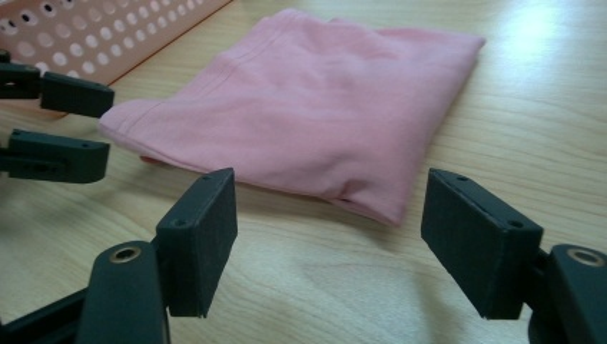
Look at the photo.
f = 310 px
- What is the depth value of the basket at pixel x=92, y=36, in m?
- 0.267 m
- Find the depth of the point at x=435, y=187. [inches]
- 3.6 in
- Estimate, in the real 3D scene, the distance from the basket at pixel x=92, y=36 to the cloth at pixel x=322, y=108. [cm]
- 23.9 cm
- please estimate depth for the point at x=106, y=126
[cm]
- 15.7 cm
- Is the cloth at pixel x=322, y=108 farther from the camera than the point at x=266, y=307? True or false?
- true
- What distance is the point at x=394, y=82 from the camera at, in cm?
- 15.5 cm
